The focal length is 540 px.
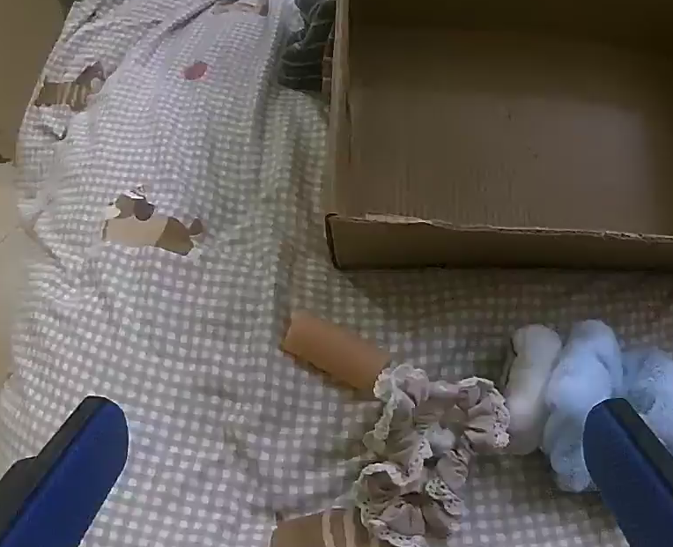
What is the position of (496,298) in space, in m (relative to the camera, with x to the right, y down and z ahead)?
(0.087, 0.014, 0.286)

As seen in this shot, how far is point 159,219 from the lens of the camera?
32.7 centimetres

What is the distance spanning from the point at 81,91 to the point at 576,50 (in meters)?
0.433

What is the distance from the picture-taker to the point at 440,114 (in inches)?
13.63

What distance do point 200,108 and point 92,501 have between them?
346 mm

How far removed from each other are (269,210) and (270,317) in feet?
0.266

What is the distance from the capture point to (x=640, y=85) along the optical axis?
34.8cm

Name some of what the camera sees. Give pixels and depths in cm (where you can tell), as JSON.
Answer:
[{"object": "beige lace scrunchie", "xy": [425, 461]}, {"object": "open cardboard box", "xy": [557, 241], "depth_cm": 23.5}, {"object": "fluffy light-blue scrunchie", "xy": [592, 391]}, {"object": "cardboard tube", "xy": [336, 351], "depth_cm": 26.3}]

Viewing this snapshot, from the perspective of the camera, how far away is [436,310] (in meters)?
0.284

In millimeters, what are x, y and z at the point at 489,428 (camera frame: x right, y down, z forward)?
(65, 68, 222)

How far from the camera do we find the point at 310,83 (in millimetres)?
399

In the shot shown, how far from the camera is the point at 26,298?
323 millimetres

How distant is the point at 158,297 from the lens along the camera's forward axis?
297 millimetres

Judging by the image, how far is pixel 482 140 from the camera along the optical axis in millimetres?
341

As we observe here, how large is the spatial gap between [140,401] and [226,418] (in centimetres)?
4.8

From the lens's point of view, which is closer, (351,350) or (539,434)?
(539,434)

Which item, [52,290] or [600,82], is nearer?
[52,290]

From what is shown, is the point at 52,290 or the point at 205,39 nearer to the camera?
the point at 52,290
